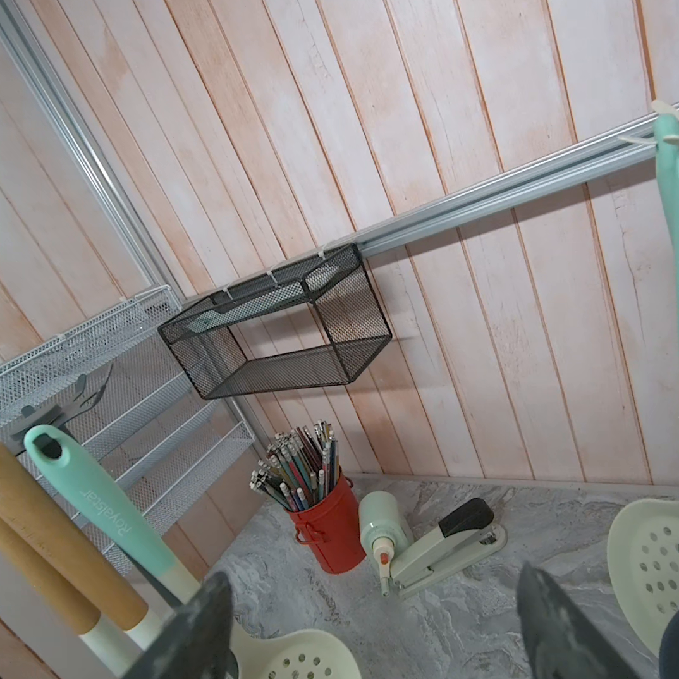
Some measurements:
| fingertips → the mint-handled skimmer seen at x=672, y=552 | 300 mm |
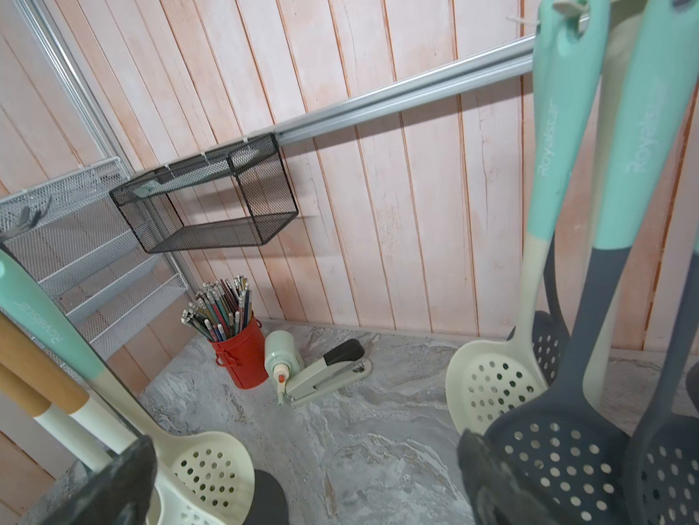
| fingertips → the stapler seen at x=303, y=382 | 443 mm |
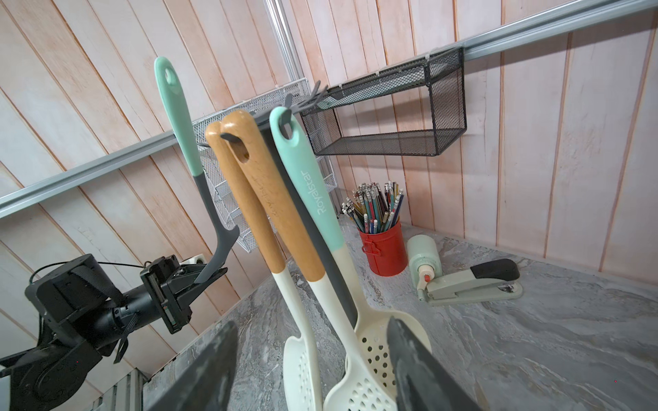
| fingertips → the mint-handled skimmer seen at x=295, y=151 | 100 mm |
